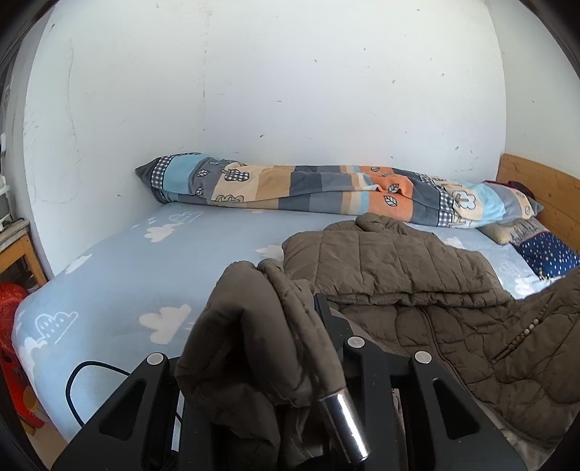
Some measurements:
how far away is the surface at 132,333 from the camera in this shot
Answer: 277 mm
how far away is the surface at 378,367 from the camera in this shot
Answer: 63 mm
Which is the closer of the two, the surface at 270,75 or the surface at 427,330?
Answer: the surface at 427,330
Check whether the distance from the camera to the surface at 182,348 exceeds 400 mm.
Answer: no
